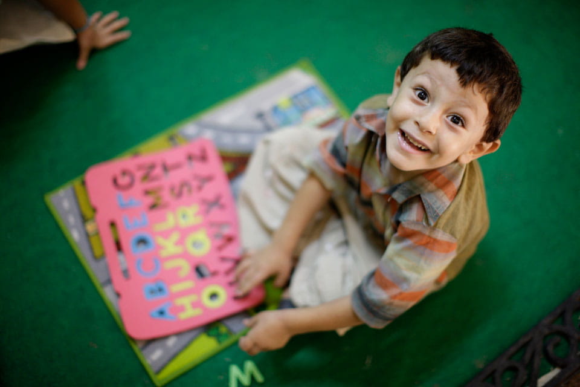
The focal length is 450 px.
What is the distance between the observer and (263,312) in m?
0.83

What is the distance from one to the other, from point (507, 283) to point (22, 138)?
1.14 m

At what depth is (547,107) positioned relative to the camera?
112cm

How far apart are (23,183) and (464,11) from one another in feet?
3.90

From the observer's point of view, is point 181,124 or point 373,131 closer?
point 373,131

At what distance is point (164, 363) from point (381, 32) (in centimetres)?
96

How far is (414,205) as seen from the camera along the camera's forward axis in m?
0.65

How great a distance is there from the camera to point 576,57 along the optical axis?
3.86 feet

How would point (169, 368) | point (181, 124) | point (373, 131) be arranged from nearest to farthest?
point (373, 131) → point (169, 368) → point (181, 124)

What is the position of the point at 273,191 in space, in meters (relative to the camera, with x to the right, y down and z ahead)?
(-0.03, 0.00, 0.95)

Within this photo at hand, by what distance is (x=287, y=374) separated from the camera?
2.86 ft

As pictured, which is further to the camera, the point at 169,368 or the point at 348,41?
the point at 348,41

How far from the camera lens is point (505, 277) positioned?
961 millimetres

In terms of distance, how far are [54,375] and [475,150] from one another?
0.85 m

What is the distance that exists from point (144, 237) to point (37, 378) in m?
0.33

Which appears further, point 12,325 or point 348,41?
point 348,41

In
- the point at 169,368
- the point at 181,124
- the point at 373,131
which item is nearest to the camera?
the point at 373,131

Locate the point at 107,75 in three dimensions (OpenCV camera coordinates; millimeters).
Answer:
(-453, -293, 1109)

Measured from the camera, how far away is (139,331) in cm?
86

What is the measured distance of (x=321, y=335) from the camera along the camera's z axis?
2.94 ft

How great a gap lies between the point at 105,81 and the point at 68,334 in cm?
60

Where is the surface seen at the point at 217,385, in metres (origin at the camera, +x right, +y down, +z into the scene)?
(-0.14, 0.37, 0.87)

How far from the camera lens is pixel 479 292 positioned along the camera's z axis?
0.94m
